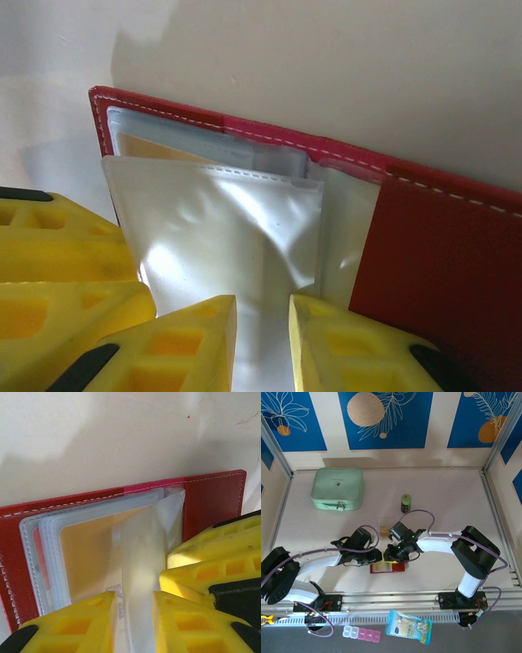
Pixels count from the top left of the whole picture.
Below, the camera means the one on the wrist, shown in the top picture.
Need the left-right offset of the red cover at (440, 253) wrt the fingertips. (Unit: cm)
3.4 cm to the right

